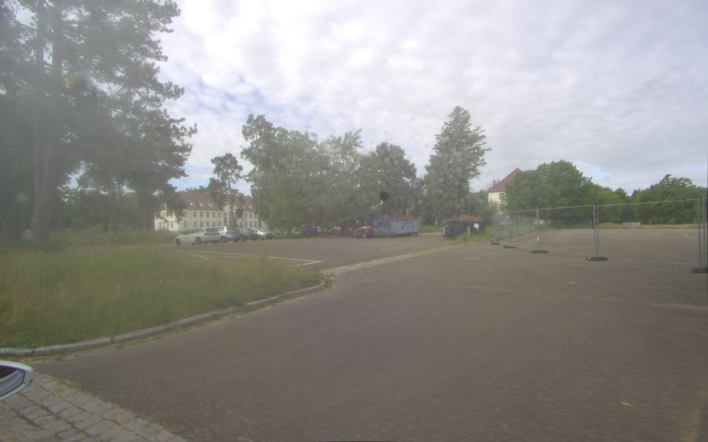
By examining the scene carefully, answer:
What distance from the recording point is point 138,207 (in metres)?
70.3

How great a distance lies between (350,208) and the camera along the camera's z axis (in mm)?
35038

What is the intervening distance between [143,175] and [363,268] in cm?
1808

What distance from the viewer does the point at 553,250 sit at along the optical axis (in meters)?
18.3

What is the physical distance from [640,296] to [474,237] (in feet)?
77.5

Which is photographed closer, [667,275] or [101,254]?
[101,254]

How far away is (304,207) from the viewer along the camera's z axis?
35150mm

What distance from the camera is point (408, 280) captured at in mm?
9689

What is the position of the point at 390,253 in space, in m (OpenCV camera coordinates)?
(1.87, 1.26, 18.69)

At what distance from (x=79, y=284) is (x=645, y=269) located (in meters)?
14.8

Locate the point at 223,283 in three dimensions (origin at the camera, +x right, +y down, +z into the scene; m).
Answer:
(-2.83, 1.15, 7.82)

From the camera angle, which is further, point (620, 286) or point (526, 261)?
point (526, 261)

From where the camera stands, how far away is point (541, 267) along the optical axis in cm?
1195

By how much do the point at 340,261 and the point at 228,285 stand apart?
765 cm

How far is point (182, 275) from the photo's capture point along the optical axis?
25.3ft

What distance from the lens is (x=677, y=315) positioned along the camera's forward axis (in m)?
5.87

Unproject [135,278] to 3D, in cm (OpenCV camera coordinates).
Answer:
(-410, 91, 679)

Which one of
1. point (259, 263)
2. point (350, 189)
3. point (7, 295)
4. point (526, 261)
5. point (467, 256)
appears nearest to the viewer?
point (7, 295)

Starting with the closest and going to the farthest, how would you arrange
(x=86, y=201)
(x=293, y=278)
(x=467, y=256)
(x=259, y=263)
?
(x=293, y=278)
(x=259, y=263)
(x=467, y=256)
(x=86, y=201)

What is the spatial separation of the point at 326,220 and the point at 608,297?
30267mm

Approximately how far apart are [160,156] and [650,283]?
22904 millimetres

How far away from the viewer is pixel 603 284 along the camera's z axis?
28.6ft

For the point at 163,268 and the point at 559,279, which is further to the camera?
the point at 559,279
